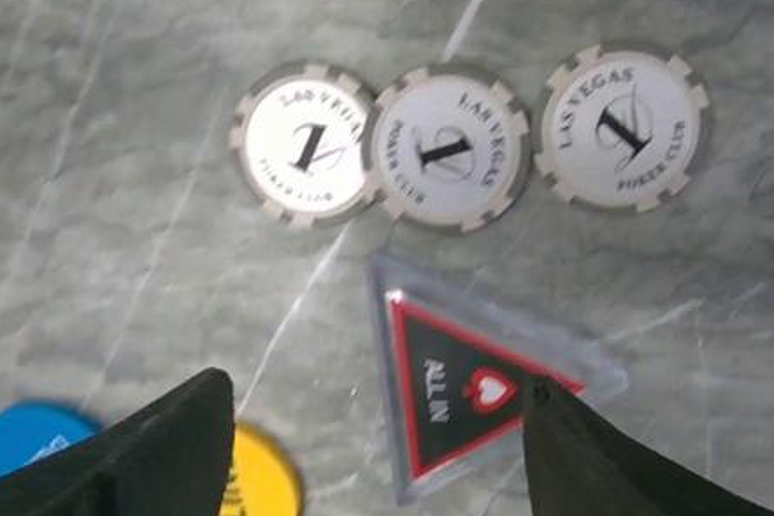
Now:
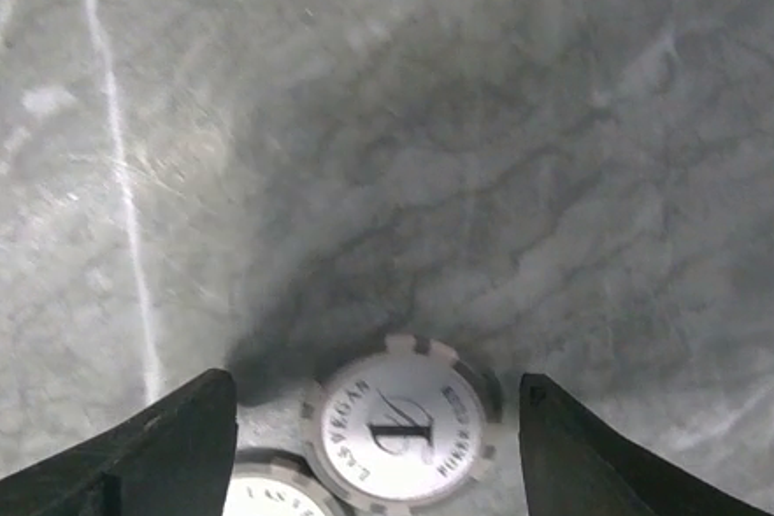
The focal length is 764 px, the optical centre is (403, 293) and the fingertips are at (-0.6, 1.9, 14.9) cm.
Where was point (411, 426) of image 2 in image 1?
[633, 137]
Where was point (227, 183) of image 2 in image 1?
out of view
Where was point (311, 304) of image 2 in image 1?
out of view
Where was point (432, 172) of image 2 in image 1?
out of view
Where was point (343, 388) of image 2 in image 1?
[612, 66]
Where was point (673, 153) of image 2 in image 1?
out of view
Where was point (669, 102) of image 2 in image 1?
out of view
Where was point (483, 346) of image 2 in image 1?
[764, 98]
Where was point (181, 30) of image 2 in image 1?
out of view
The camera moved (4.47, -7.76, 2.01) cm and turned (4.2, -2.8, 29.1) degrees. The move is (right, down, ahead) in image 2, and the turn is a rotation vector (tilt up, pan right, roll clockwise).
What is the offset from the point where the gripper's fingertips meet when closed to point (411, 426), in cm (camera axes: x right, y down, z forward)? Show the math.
Match in image 1: (633, 137)
Lens distortion: small
With the camera's turn undone = (633, 137) rotated by (-4.2, 2.8, -29.1) degrees = (577, 90)
Parallax in y = 90 − 426 = -336 px
Pixels from centre = 90 − 293 = -203 px
Depth = (focal length × move down − pixels from centre × move ahead) / parallax = (764 × (-7.76) − (-203) × 2.01) / (-336) = (-5928.64 − (-408.03)) / (-336) = -5520.61 / (-336) = 16.4 cm
Right of the camera = (x − centre x) × depth / focal length = (411 − 403) × 16.4 / 764 = 0.2 cm
Down from the camera = (y − centre y) × depth / focal length = (426 − 293) × 16.4 / 764 = 2.9 cm
From the fingertips = (right, down, depth) − fingertips = (0.2, 2.9, 16.4) − (-0.6, 1.9, 14.9) = (0.8, 1.0, 1.5) cm
Between the fingers? maybe
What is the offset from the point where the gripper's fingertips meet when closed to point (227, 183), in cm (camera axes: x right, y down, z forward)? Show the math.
Match in image 1: out of view, so can't triangulate
Depth by eye ≈ 14.0 cm
Right of the camera = (x − centre x) × depth / focal length = (227 − 403) × 14.0 / 764 = -3.2 cm
Down from the camera = (y − centre y) × depth / focal length = (183 − 293) × 14.0 / 764 = -2.0 cm
From the fingertips = (right, down, depth) − fingertips = (-3.2, -2.0, 14.0) − (-0.6, 1.9, 14.9) = (-2.6, -3.9, -0.9) cm
Between the fingers? no
